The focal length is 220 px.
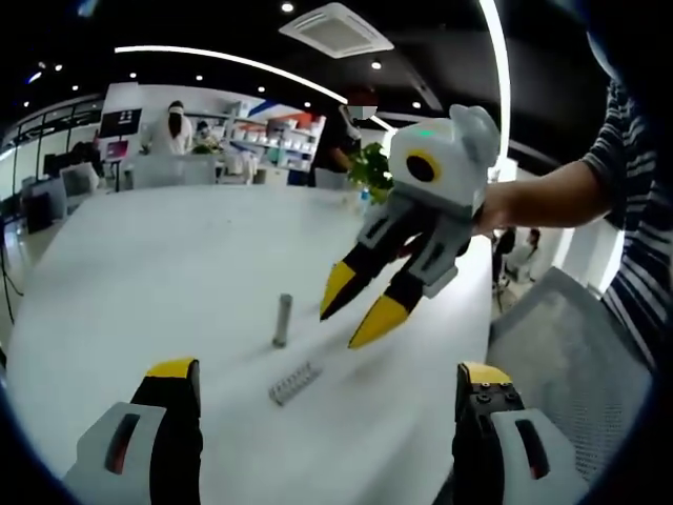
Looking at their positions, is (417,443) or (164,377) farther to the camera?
(417,443)

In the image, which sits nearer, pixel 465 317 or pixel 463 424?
pixel 463 424

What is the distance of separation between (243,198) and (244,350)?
724 mm

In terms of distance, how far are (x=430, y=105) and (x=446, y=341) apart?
16.157 ft

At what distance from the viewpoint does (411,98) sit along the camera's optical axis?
11.446 feet

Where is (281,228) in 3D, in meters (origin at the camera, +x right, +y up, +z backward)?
(-0.130, 0.079, -0.540)

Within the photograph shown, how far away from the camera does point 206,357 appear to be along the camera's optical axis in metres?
0.167

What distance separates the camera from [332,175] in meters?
1.485

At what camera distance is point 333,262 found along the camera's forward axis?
1.394 feet

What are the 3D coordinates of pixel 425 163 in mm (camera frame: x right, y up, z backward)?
(60, 64, -128)

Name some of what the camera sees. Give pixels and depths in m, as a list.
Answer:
- pin (282,319): 0.193 m
- spring (292,382): 0.169 m

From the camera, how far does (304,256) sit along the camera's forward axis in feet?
1.376

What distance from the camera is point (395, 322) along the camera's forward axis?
0.499 feet

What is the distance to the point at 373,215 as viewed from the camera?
0.191 meters

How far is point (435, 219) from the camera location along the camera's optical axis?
16.3 cm

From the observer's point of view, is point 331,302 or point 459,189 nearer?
point 459,189

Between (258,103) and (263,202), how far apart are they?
4811 mm

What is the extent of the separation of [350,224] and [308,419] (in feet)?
2.114
